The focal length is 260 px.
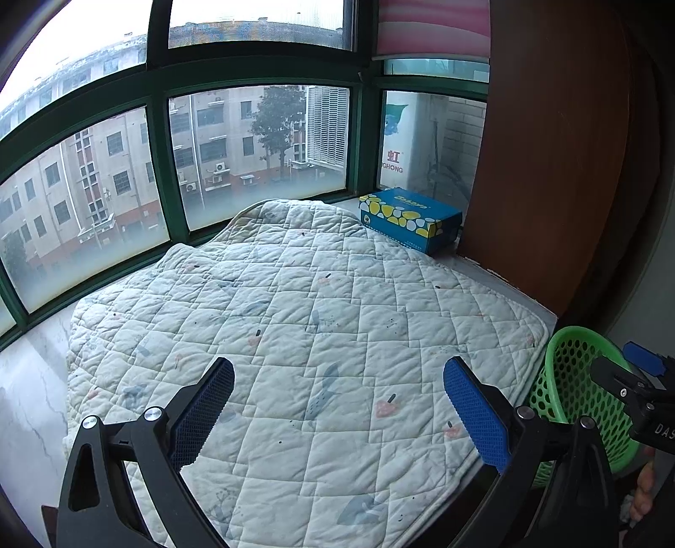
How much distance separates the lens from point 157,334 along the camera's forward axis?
36.4cm

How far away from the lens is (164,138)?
1.405 ft

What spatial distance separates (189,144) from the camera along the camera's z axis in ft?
1.643

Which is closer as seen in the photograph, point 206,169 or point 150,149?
point 150,149

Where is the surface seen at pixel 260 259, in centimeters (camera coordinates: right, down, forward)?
(-16.7, -6.1, 54.9)

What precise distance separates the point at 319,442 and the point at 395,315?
0.773 ft

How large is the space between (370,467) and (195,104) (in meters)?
0.778

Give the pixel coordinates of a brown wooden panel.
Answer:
(548,169)

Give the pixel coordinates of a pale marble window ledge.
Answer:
(29, 388)

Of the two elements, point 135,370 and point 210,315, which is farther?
point 210,315

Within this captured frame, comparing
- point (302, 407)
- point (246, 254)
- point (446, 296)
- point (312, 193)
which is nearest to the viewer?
point (302, 407)

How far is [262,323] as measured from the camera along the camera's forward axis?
1.321ft

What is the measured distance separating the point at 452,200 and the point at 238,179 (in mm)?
997

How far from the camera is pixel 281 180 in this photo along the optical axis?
736 millimetres

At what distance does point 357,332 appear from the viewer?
389 mm

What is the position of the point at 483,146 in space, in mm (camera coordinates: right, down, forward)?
(301, -289, 415)

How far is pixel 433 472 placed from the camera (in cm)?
21.4

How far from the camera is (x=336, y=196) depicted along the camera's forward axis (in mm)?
861

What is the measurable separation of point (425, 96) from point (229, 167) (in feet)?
2.645
